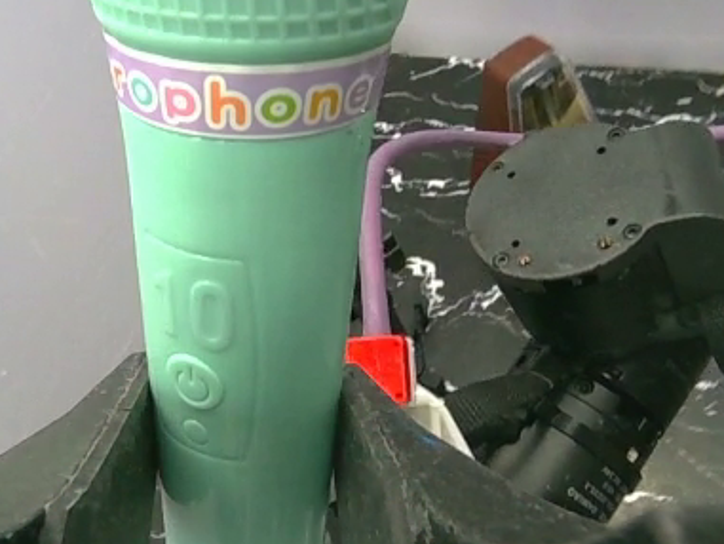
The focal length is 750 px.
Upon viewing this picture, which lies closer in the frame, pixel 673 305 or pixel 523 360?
pixel 673 305

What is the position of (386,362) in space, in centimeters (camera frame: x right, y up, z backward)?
(0.7, -2.6, -21.6)

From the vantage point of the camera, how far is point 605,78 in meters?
0.710

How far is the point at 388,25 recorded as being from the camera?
8.8 centimetres

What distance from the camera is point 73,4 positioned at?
53.5 cm

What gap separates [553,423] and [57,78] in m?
0.444

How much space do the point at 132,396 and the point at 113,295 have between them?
539mm

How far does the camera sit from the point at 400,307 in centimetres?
62.8

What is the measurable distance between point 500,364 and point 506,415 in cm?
31.2

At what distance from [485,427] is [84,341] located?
43.3 centimetres

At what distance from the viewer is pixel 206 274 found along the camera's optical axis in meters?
0.099

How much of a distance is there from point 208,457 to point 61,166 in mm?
493

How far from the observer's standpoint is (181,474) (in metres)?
0.124

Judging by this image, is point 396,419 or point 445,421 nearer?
point 396,419

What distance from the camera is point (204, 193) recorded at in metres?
0.092

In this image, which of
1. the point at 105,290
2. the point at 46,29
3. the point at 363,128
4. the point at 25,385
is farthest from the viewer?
the point at 105,290

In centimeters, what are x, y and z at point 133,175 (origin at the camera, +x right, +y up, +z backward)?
(-3.1, 1.3, -9.9)

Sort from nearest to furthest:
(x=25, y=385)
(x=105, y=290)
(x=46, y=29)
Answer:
(x=46, y=29) < (x=25, y=385) < (x=105, y=290)

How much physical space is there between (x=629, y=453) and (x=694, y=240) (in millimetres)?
88

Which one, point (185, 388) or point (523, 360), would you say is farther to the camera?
point (523, 360)

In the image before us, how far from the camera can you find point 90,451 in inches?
3.53

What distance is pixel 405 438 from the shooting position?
10.2cm

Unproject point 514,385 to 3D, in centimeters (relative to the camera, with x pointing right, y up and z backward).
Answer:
(5.4, -4.1, -27.7)
